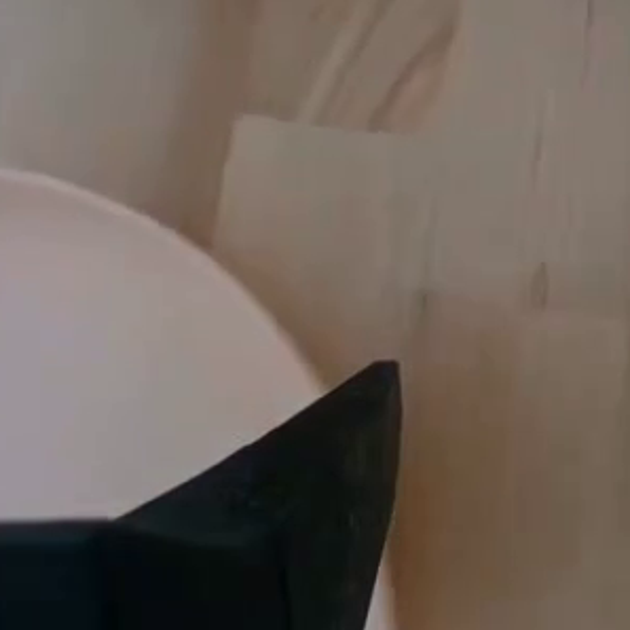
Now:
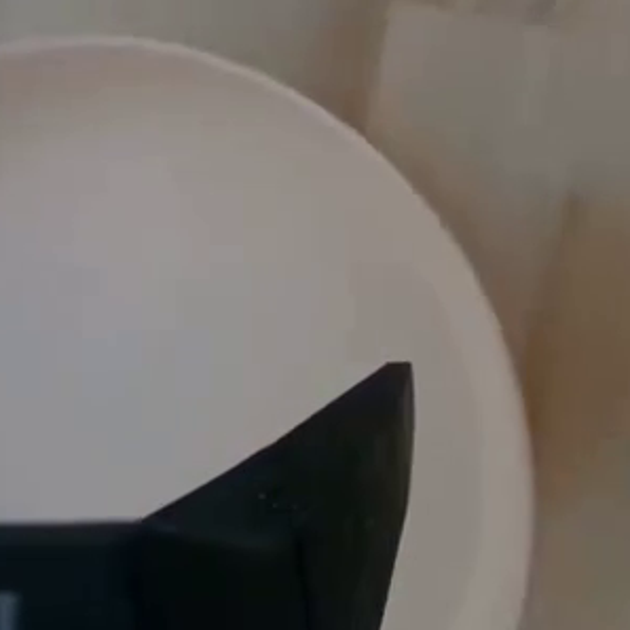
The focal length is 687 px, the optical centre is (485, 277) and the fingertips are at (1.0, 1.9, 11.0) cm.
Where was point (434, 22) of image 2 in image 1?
[277, 134]
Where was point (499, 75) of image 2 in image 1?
[344, 181]
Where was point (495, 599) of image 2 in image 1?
out of view
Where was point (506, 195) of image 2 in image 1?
[358, 302]
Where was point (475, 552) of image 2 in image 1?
out of view
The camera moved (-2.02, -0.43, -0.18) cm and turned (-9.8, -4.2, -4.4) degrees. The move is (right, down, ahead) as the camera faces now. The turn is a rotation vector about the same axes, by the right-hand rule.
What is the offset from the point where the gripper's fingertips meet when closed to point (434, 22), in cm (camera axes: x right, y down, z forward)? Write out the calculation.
In image 1: (277, 134)
Lens distortion: small
Without the rotation = (277, 134) rotated by (9.8, 4.2, 4.4) degrees = (338, -5)
Disparity in x = 338 − 434 = -96 px
Pixels from centre = 338 − 485 = -147 px
Depth = (focal length × move right − pixels from centre × move ahead) / disparity = (687 × (-2.02) − (-147) × (-0.18)) / (-96) = (-1387.74 − 26.46) / (-96) = -1414.2 / (-96) = 14.7 cm
Right of the camera = (x − centre x) × depth / focal length = (434 − 485) × 14.7 / 687 = -1.1 cm
Down from the camera = (y − centre y) × depth / focal length = (22 − 277) × 14.7 / 687 = -5.5 cm
From the fingertips = (right, down, depth) − fingertips = (-1.1, -5.5, 14.7) − (1.0, 1.9, 11.0) = (-2.1, -7.4, 3.7) cm
Is that point where the fingertips would close? no
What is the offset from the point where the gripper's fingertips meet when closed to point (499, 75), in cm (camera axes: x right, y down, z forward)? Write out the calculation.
In image 1: (344, 181)
Lens distortion: small
Without the rotation = (344, 181) rotated by (9.8, 4.2, 4.4) degrees = (404, 50)
Disparity in x = 404 − 499 = -95 px
Pixels from centre = 404 − 485 = -81 px
Depth = (focal length × move right − pixels from centre × move ahead) / disparity = (687 × (-2.02) − (-81) × (-0.18)) / (-95) = (-1387.74 − 14.58) / (-95) = -1402.32 / (-95) = 14.8 cm
Right of the camera = (x − centre x) × depth / focal length = (499 − 485) × 14.8 / 687 = 0.3 cm
Down from the camera = (y − centre y) × depth / focal length = (75 − 277) × 14.8 / 687 = -4.4 cm
From the fingertips = (right, down, depth) − fingertips = (0.3, -4.4, 14.8) − (1.0, 1.9, 11.0) = (-0.7, -6.3, 3.8) cm
Is that point where the fingertips would close? no
